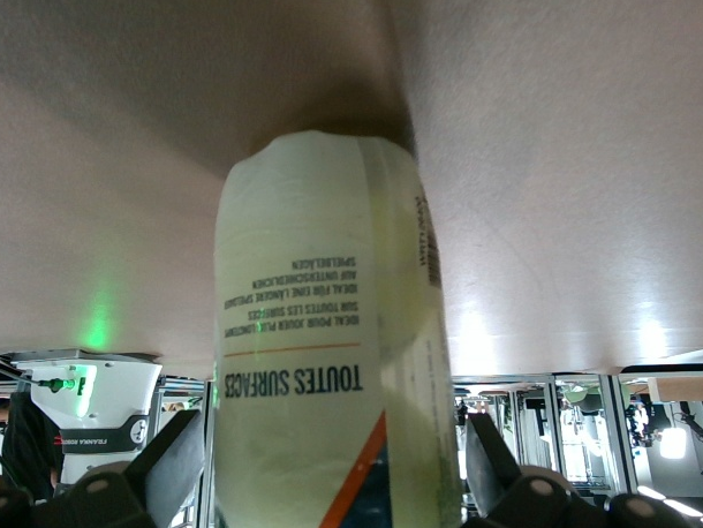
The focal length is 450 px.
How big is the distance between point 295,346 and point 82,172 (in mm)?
116

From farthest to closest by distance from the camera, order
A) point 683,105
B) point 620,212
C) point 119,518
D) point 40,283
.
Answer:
point 40,283 > point 620,212 > point 683,105 > point 119,518

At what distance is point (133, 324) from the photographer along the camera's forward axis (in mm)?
477

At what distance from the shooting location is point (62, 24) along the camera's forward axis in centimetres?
10.3

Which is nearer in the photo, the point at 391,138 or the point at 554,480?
the point at 554,480

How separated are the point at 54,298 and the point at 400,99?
1.147ft

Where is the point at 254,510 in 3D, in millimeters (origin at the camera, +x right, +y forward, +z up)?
(-24, 110, -61)

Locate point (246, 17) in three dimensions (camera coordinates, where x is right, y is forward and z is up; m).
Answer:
(-0.024, 0.101, 0.056)

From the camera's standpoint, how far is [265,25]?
0.339 feet

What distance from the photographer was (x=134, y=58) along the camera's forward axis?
11.3 centimetres

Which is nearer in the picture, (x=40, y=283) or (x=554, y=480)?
(x=554, y=480)

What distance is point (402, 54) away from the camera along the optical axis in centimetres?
11.2

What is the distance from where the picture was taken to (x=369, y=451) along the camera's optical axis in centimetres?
10.7

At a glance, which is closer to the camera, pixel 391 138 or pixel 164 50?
pixel 164 50

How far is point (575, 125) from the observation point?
139 millimetres

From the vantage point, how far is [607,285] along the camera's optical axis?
330mm

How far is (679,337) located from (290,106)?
2.251 feet

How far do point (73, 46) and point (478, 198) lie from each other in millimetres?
147

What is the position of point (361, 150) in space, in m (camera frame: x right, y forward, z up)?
(0.003, 0.128, 0.032)

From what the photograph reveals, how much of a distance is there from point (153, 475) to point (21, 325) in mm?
473

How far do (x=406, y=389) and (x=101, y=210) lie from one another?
0.16 metres

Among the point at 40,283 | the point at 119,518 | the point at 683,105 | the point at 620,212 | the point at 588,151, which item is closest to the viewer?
the point at 119,518

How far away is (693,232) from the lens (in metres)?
0.23
